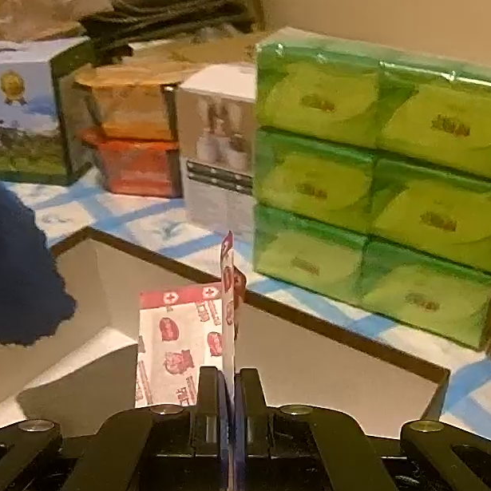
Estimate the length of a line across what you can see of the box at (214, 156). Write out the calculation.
True size ≈ 19.9 cm
Opposite edges: (214, 229), (215, 64)
Apparent size = √((215 − 214)² + (229 − 64)²) = 165 px
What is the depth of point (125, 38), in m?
1.29
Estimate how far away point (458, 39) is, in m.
1.02
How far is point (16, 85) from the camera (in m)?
0.82
